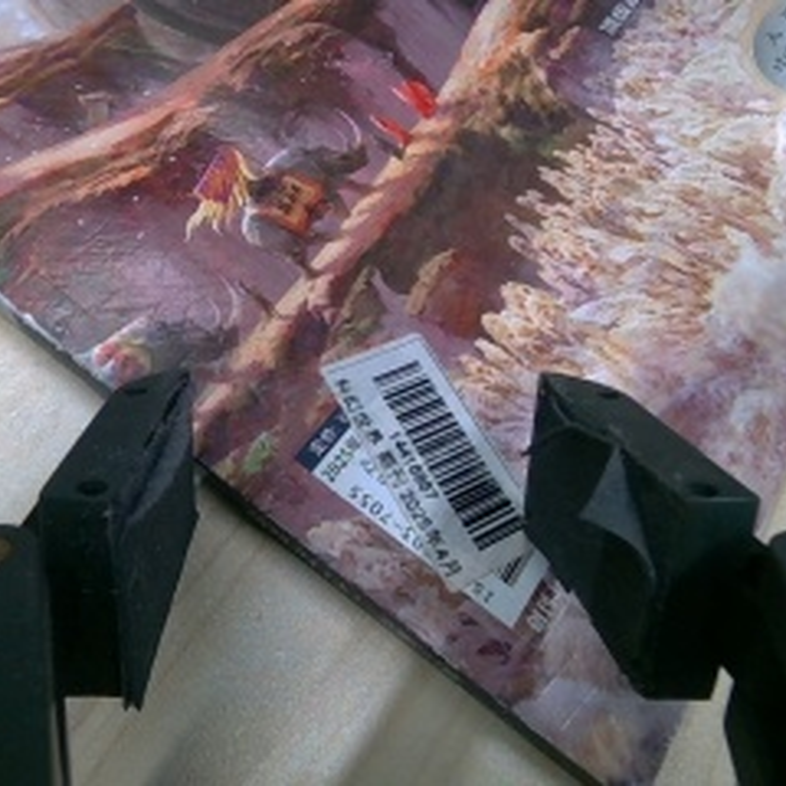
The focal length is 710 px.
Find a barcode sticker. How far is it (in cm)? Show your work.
Position in the image: (440, 469)
Opposite edges: (370, 352), (499, 568)
Size in the image = sqrt((499 - 370)**2 + (568 - 352)**2) = 252 px
True size ~ 4.1 cm
Depth = focal length * true size / size in the image = 710 * 4.1 / 252 = 11.6 cm
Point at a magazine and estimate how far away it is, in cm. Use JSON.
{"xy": [365, 204], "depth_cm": 13.5}
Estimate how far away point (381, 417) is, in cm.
11.7
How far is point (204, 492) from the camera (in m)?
0.111
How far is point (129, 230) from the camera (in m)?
0.126
